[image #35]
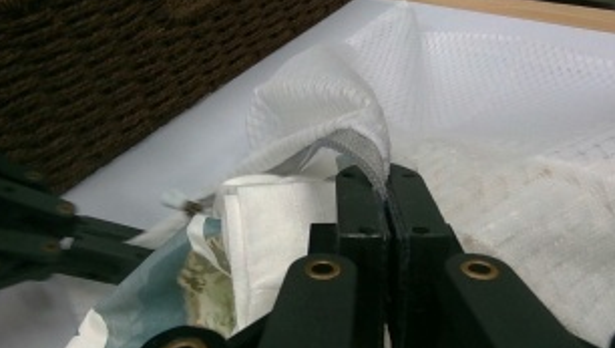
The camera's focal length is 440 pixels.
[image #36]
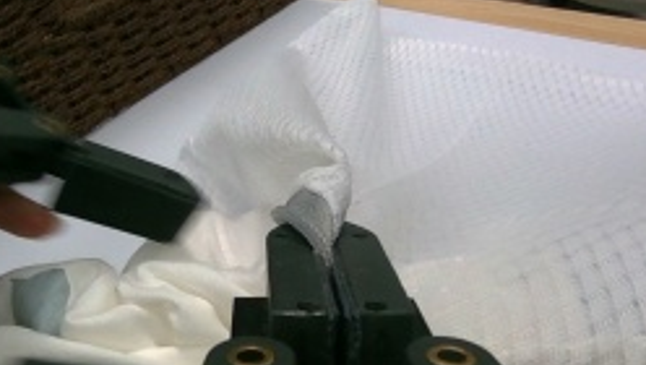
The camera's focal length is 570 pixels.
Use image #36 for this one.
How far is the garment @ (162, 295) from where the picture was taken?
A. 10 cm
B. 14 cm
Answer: B
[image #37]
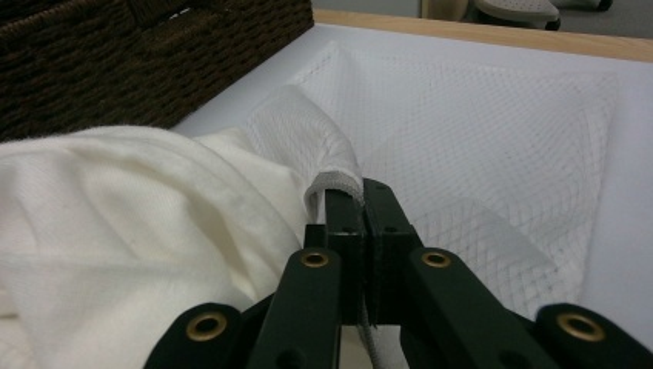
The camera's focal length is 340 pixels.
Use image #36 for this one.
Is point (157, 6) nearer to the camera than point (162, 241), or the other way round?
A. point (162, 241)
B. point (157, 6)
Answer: A
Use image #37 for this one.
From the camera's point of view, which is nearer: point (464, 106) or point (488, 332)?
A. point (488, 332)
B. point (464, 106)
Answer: A
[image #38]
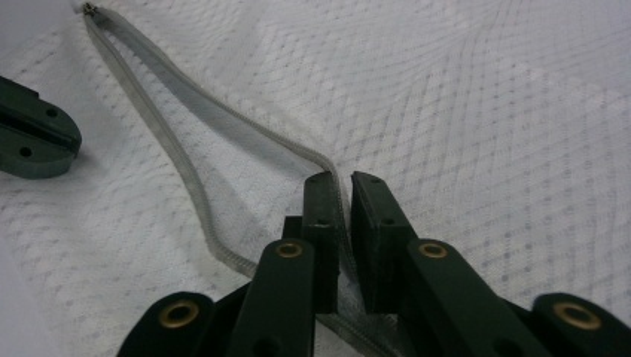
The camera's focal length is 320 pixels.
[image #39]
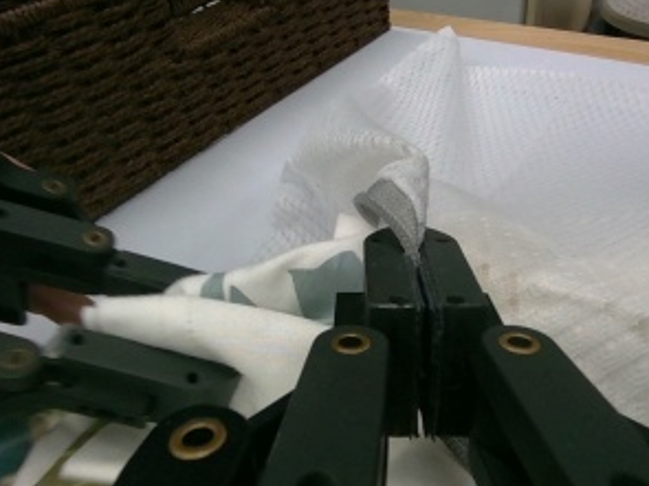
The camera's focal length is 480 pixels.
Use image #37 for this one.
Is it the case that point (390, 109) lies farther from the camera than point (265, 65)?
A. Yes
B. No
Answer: B
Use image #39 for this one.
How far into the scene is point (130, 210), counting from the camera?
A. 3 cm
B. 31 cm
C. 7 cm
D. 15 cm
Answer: B
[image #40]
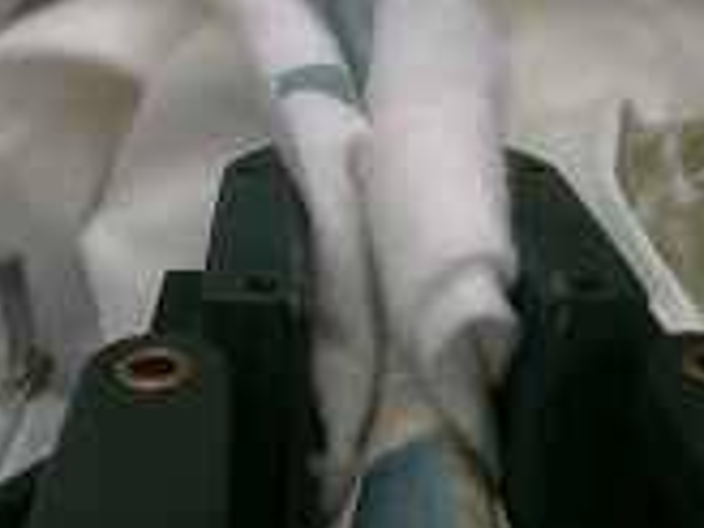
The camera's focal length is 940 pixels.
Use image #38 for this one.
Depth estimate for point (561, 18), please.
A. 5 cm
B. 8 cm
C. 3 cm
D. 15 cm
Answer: D
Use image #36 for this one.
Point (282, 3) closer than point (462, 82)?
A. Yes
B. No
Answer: B
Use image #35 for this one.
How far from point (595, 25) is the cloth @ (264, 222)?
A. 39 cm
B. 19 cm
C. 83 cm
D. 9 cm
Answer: A
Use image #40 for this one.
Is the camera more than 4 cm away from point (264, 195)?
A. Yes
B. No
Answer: A
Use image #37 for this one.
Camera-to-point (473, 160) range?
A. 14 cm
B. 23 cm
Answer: B
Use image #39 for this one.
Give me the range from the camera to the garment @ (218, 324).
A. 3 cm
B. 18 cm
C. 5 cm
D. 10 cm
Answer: D
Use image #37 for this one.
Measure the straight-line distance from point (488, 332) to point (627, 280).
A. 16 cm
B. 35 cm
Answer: A
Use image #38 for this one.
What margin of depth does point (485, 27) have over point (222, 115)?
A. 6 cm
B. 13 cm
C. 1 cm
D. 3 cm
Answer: D
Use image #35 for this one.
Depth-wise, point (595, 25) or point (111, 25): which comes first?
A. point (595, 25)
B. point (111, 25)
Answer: B
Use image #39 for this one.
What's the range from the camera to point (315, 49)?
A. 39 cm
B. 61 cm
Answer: A
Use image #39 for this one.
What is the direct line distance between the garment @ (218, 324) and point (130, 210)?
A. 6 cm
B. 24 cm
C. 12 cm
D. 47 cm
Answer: B
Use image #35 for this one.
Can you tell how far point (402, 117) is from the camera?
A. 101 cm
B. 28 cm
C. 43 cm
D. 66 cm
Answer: B
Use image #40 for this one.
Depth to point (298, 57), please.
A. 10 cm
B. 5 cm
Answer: A
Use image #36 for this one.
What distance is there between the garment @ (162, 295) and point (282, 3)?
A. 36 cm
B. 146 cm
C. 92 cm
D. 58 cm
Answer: A
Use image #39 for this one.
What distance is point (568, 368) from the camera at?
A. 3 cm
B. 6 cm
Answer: B
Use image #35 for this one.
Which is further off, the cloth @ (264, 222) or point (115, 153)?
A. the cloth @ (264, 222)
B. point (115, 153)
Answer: B
